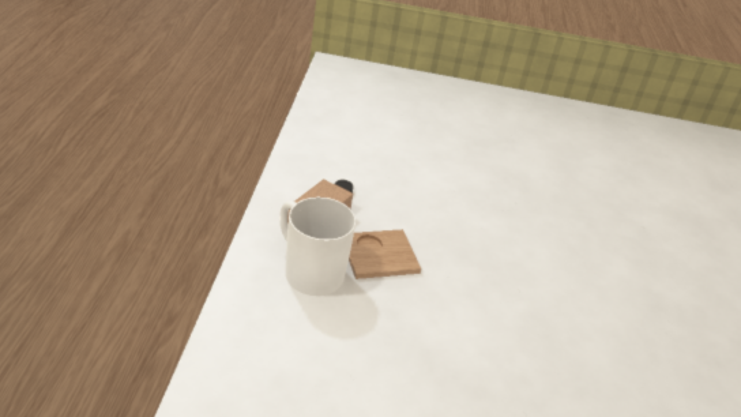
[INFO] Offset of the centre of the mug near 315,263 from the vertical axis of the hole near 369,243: 9.0 cm
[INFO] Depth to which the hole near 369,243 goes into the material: 0.6 cm
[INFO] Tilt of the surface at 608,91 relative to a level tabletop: 90 deg
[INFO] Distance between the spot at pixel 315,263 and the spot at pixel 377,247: 13.8 cm
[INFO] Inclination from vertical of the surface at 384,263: 89 deg
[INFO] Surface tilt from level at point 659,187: 0 deg
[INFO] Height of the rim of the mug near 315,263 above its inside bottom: 8.9 cm
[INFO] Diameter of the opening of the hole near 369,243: 3.4 cm
